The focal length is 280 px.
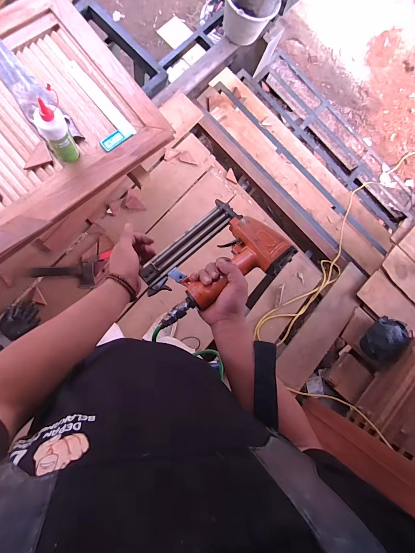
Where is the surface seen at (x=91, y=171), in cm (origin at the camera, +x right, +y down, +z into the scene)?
(-35.3, -32.1, 81.8)

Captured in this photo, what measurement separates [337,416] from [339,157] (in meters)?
1.75

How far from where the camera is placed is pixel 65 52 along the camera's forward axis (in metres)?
0.82

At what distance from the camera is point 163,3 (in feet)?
6.16

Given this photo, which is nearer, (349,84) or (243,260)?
(243,260)

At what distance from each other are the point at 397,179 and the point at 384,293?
118.7 centimetres

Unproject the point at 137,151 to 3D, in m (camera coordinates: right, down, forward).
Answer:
(-0.220, -0.391, 0.843)

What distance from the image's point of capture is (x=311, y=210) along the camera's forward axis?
1720mm

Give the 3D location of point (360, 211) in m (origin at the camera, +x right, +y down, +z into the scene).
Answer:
(1.045, -0.457, 1.978)

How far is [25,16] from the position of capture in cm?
77.2

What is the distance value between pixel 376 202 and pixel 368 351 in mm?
1270

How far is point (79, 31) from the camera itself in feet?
2.63

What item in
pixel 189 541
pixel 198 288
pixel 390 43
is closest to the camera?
pixel 189 541

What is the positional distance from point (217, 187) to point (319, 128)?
49.20 inches

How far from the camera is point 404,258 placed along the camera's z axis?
153.8 cm

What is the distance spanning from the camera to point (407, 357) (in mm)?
1379

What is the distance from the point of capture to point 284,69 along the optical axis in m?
1.98

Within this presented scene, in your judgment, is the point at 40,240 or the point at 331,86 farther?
the point at 331,86

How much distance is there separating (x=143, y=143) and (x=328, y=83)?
76.41 inches

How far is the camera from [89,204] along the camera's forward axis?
126.2 centimetres

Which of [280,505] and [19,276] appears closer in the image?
[280,505]

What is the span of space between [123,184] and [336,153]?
1651 millimetres

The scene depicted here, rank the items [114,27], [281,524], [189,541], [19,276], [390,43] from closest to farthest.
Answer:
[189,541] → [281,524] → [114,27] → [19,276] → [390,43]
